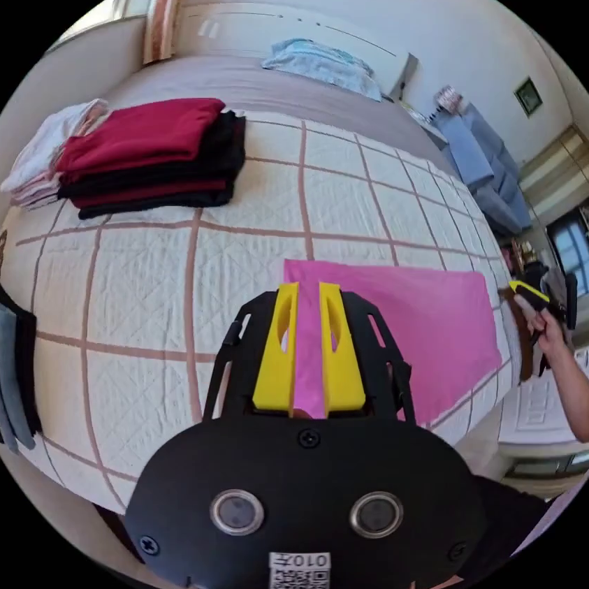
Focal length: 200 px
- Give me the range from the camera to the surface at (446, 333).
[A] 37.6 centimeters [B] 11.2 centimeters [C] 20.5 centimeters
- [A]
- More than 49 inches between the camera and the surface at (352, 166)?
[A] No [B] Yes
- [A]
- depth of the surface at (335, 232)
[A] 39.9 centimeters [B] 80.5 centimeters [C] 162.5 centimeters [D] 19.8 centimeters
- [A]
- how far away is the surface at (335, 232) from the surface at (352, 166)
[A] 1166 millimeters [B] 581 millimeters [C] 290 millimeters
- [C]
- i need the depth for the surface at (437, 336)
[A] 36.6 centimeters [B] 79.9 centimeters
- [A]
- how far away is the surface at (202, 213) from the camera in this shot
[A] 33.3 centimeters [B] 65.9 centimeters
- [A]
